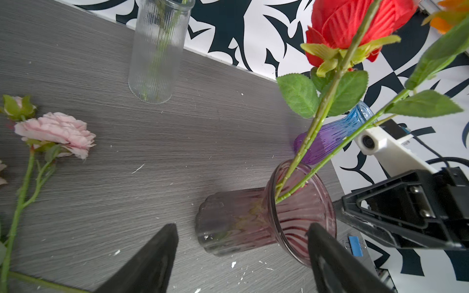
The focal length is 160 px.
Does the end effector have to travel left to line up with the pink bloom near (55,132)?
yes
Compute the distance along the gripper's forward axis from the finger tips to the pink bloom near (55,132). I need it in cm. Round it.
13 cm
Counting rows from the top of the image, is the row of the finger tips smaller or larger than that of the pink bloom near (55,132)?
larger
